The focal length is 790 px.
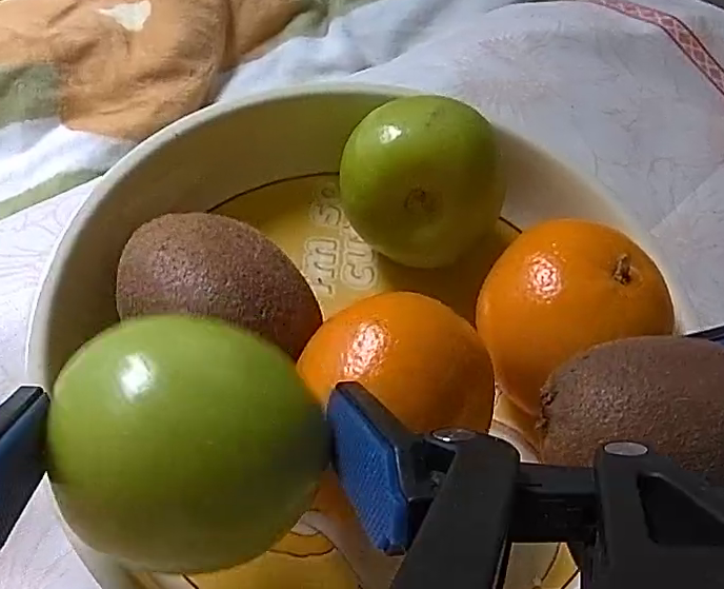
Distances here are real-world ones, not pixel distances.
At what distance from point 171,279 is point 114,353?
0.227 ft

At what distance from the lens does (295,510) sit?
13.8 cm

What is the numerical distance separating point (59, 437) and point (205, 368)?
2.9 centimetres

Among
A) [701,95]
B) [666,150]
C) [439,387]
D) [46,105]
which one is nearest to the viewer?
[439,387]

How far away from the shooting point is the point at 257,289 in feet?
0.659

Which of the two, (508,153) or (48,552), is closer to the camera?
(48,552)

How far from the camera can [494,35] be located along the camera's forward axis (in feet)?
1.214

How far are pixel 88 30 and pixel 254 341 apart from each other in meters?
0.493

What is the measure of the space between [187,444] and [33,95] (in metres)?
0.459

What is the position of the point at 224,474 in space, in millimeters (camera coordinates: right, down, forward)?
(-22, 30, 126)

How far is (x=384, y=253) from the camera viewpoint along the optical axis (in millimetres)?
248

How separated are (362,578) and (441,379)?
6.3 cm

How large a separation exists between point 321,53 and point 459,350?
46.3cm

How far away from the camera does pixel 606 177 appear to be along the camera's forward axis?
1.052 feet

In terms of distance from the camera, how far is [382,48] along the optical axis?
0.609 meters

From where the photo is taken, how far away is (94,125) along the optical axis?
0.508 meters

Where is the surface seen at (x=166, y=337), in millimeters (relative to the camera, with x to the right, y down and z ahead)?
(-34, 8, 133)

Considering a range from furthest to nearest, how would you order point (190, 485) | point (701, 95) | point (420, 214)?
1. point (701, 95)
2. point (420, 214)
3. point (190, 485)

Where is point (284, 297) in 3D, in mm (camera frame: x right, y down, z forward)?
(-20, 1, 204)

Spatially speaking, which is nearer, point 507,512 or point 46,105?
point 507,512

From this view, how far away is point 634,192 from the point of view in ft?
1.051

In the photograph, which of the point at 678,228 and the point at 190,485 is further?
the point at 678,228

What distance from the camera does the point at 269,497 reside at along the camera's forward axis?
0.132 m
